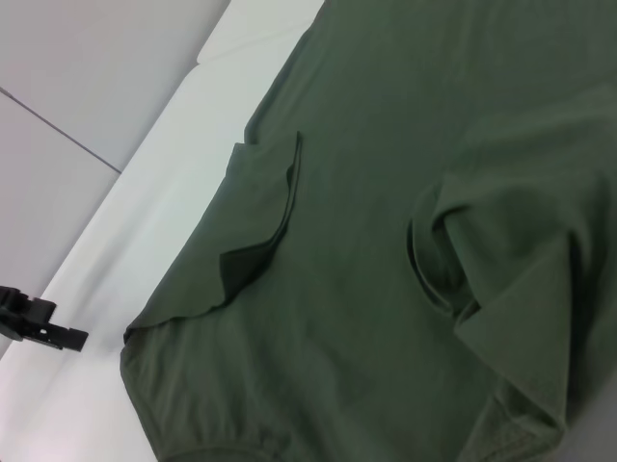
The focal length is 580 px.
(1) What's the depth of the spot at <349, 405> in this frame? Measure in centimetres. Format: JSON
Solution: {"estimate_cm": 33.2}
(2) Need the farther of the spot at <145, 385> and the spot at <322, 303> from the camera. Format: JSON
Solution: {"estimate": "spot at <145, 385>"}
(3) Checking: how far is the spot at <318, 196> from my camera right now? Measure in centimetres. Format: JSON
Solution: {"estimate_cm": 47.6}
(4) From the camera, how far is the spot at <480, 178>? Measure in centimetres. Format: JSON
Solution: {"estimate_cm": 35.3}
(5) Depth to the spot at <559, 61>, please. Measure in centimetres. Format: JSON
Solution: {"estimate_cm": 36.4}
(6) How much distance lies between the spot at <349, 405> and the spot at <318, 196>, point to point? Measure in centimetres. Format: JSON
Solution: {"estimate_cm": 19.3}
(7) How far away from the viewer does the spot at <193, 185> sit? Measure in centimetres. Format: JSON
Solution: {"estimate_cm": 69.0}
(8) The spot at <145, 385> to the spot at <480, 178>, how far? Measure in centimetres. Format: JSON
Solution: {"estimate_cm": 33.0}
